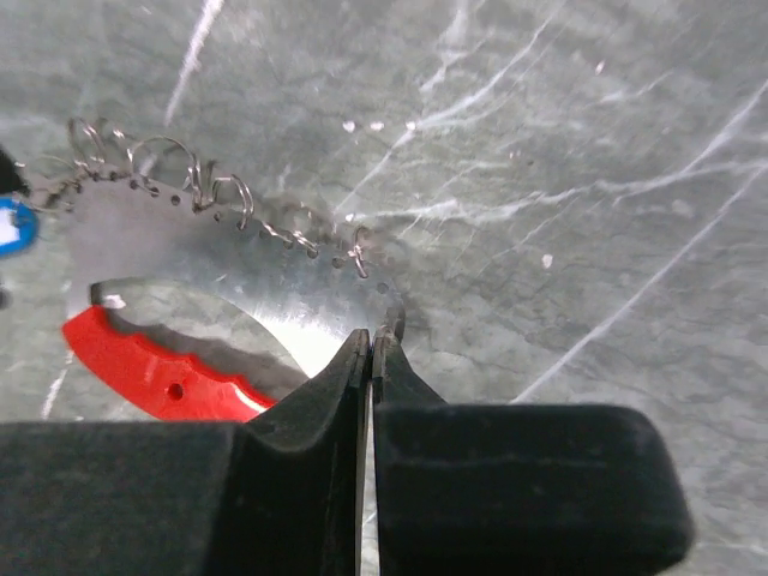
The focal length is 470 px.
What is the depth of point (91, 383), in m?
0.199
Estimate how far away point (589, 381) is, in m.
0.186
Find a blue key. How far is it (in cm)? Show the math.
Position in the image: (17, 219)
Opposite edges: (19, 203), (19, 250)
Apparent size = 250 - 203 = 47 px
Real size ≈ 1.9 cm
Distance = focal length × real size / apparent size = 470 × 1.9 / 47 = 19.0 cm
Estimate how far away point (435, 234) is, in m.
0.185
